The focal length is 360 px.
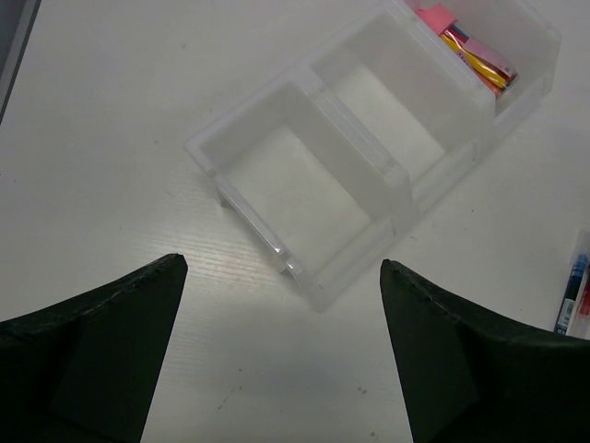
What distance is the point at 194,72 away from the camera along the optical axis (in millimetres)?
387

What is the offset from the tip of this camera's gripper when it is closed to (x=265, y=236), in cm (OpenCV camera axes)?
(-1.7, -0.7, 13.7)

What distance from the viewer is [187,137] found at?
37.3 cm

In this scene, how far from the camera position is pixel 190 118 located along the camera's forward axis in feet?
1.237

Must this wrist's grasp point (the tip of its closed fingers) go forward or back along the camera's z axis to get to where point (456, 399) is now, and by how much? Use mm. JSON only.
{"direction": "back", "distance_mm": 71}

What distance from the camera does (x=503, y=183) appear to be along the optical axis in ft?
1.329

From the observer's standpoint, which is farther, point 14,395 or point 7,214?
point 7,214

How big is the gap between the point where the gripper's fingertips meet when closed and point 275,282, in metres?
0.211

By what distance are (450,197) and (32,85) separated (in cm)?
45.2

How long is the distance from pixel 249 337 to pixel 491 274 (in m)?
0.262

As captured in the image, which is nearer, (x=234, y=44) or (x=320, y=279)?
(x=320, y=279)

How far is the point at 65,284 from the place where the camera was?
0.333m

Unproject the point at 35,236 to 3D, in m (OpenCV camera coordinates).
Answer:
(-0.245, 0.011, 0.338)

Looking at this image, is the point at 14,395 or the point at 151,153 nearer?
the point at 14,395

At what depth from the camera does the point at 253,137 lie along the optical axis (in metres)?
0.357

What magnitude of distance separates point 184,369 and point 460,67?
1.245 ft

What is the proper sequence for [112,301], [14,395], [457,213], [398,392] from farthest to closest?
[457,213]
[398,392]
[112,301]
[14,395]

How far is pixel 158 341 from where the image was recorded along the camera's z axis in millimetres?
124

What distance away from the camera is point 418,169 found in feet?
1.291

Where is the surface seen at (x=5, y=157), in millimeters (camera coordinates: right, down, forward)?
(-281, -66, 348)

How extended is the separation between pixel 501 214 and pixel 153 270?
391 millimetres

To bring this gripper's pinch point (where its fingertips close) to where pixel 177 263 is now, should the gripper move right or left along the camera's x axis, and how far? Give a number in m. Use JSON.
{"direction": "left", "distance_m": 0.041}

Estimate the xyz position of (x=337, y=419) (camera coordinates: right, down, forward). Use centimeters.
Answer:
(4.0, 18.3, 33.9)

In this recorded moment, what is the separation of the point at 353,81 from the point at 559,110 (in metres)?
0.256

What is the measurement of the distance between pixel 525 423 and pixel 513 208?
401 mm

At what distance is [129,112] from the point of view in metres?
0.371

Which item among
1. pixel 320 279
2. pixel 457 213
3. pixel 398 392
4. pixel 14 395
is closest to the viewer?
pixel 14 395
